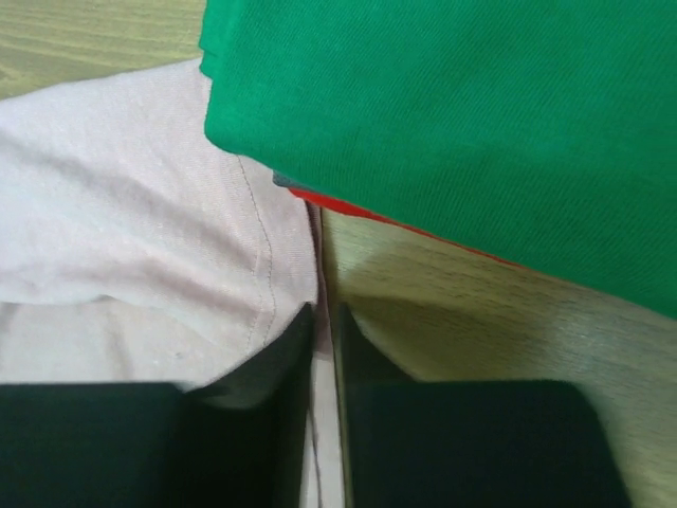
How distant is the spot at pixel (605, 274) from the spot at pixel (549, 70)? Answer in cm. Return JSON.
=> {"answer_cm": 3.6}
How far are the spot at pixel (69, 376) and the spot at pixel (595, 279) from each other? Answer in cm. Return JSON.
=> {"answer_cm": 27.5}
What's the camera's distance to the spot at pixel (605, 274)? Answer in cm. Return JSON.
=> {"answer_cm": 7.2}
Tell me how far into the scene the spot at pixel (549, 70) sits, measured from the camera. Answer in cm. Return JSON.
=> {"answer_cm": 6.7}
